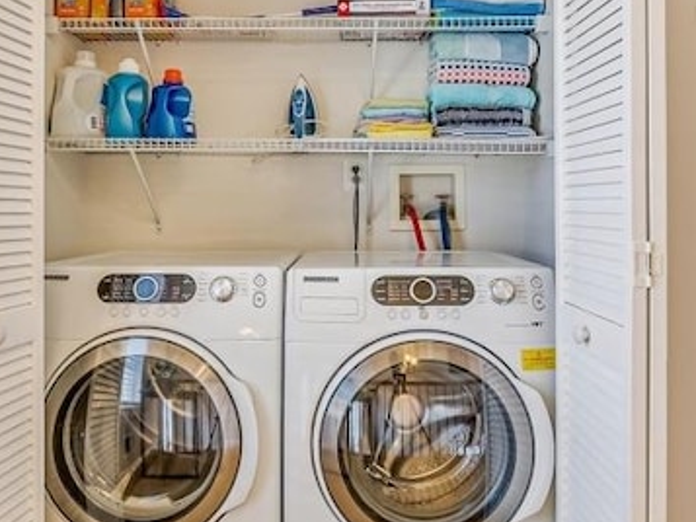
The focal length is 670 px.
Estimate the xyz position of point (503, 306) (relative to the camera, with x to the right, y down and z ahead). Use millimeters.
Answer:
(383, 110, 1674)

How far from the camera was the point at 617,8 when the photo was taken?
4.03 feet

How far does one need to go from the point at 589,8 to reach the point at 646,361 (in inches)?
28.6

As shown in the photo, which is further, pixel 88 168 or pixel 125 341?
pixel 88 168

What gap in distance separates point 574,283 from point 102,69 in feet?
5.48

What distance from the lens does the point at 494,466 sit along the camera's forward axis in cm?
170

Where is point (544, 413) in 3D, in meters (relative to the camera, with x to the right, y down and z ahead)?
(0.47, 0.36, 1.66)

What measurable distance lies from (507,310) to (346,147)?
2.27ft

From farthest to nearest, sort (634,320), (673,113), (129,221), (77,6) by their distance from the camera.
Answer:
(129,221)
(77,6)
(673,113)
(634,320)

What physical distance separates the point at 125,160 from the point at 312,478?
49.4 inches

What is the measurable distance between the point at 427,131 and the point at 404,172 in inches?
11.6

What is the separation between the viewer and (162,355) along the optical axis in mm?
1679

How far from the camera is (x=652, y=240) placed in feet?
3.89

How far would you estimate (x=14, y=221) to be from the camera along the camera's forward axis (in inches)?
58.0

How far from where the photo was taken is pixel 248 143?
6.49 feet

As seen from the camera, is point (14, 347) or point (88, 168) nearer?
point (14, 347)

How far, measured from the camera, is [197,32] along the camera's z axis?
6.83 feet

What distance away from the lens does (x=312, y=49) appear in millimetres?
2251

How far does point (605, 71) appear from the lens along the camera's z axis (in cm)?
130

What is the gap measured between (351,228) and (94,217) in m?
0.89

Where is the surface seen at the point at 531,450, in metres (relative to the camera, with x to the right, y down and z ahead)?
(0.44, 0.45, 1.67)

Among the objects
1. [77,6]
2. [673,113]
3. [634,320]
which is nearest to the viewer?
[634,320]

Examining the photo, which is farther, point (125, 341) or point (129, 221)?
point (129, 221)
